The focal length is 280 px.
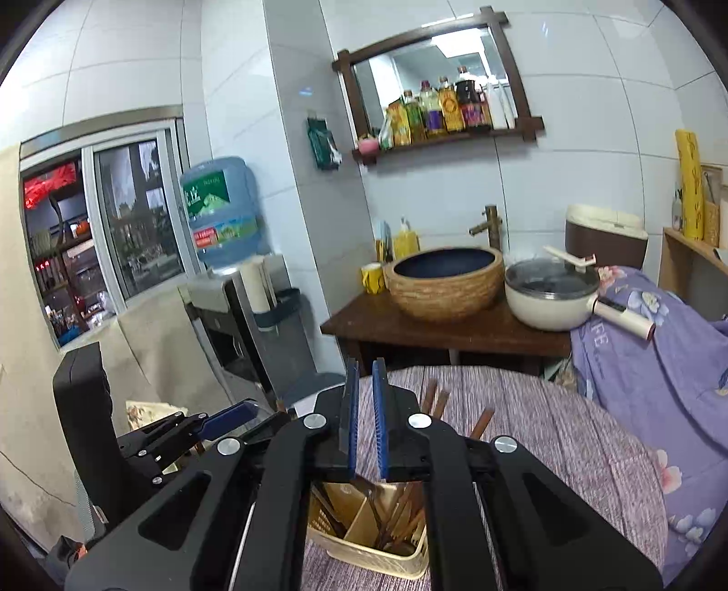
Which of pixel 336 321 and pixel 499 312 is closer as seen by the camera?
pixel 499 312

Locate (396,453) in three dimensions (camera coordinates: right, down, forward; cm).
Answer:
(0.9, 4.4, 6.8)

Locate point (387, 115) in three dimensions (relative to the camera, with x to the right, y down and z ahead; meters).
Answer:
(0.091, -0.679, 0.914)

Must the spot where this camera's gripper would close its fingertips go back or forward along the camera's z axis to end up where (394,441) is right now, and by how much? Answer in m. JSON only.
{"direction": "back", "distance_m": 0.057}

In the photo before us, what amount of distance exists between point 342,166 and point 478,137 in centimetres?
54.8

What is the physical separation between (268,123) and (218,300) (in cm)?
64.1

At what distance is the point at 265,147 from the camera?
86.3cm

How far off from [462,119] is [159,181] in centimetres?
123.7

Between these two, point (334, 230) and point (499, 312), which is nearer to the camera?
point (499, 312)

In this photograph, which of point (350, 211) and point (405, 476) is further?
point (350, 211)

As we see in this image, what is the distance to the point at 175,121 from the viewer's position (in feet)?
2.799

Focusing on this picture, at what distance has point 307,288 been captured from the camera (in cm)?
102.5

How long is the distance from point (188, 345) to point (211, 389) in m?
0.237

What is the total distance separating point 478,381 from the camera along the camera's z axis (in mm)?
525

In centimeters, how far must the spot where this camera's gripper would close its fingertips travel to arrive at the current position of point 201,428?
14.4

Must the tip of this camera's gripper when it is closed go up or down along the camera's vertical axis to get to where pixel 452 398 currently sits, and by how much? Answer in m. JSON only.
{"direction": "down", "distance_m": 0.169}

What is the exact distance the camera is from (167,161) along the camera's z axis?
879 millimetres

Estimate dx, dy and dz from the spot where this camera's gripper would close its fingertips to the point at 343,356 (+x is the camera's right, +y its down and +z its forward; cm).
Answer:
(-8.1, 21.0, 95.1)

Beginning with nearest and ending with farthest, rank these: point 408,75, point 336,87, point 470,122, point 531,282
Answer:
point 531,282 → point 470,122 → point 408,75 → point 336,87

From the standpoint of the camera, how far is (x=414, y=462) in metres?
0.065

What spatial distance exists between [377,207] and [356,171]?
0.607 ft

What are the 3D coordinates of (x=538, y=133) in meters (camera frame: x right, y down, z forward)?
(0.616, -0.564, 0.728)

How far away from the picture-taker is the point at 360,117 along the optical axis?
1021 mm

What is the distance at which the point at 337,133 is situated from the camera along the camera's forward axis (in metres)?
1.021

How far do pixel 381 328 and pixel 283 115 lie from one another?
78.5 cm

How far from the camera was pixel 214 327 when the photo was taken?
0.982m

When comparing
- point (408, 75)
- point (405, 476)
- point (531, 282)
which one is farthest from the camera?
point (408, 75)
